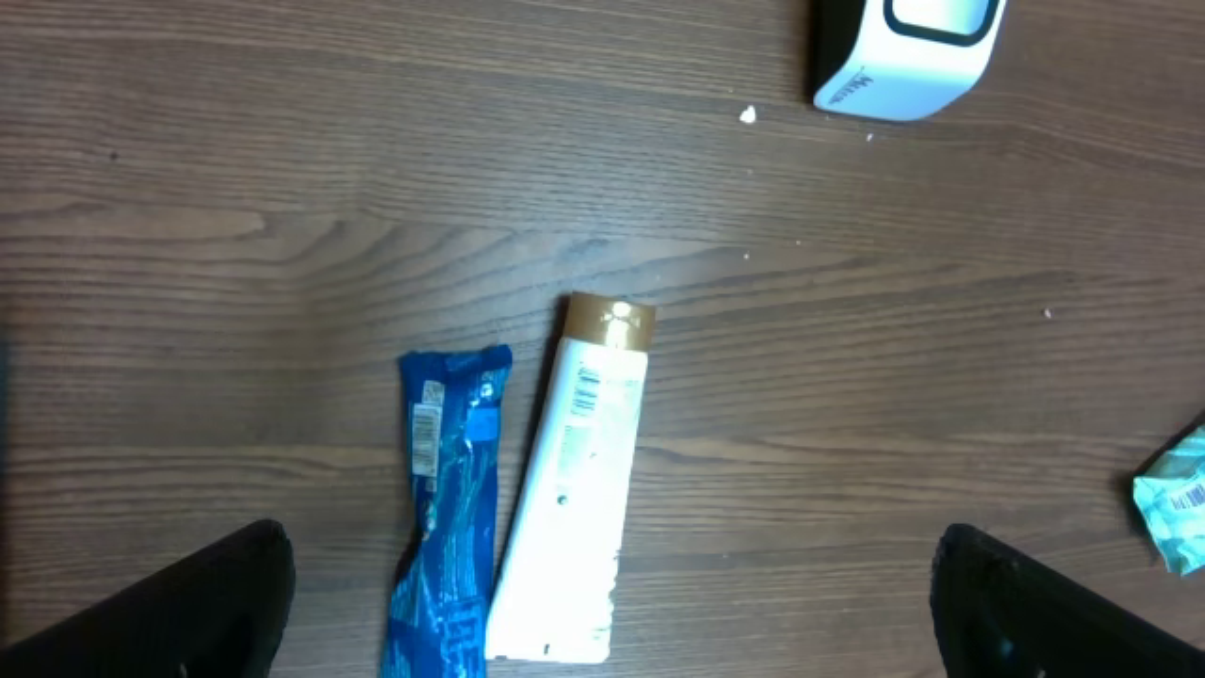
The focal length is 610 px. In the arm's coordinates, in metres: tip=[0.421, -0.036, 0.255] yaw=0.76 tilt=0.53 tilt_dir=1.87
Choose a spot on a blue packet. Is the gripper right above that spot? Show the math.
Blue packet: at (454, 383)
Going straight down, the gripper lands at: (492, 410)
Offset right in the image: about -0.019 m
Offset up in the image: about 0.013 m
Image right, in the arm's axes = (cos(yaw), sin(yaw)) = (cos(0.76), sin(0.76)) = (0.725, 0.689)
Image up, in the arm's axes = (-sin(yaw), cos(yaw)) = (-0.689, 0.725)
Move = offset right * image right + offset up * image up = -0.019 * (0.725, 0.689) + 0.013 * (-0.689, 0.725) = (-0.023, -0.004) m
Goal = tip + move = (0.421, -0.036) + (-0.023, -0.004) = (0.398, -0.040) m
Distance to move = sqrt((-0.023)^2 + (-0.004)^2) = 0.023 m
Lined up (within 0.02 m)? 0.023 >= 0.02, so no
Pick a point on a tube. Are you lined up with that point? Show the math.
Tube: at (550, 613)
Going straight down, the gripper lands at: (492, 410)
Offset right in the image: about 0.035 m
Offset up in the image: about -0.117 m
Image right, in the arm's axes = (cos(yaw), sin(yaw)) = (cos(0.76), sin(0.76)) = (0.725, 0.689)
Image up, in the arm's axes = (-sin(yaw), cos(yaw)) = (-0.689, 0.725)
Move = offset right * image right + offset up * image up = 0.035 * (0.725, 0.689) + (-0.117) * (-0.689, 0.725) = (0.106, -0.061) m
Goal = tip + move = (0.421, -0.036) + (0.106, -0.061) = (0.527, -0.097) m
Distance to move = sqrt(0.106^2 + (-0.061)^2) = 0.122 m
Lined up (within 0.02 m)? 0.122 >= 0.02, so no
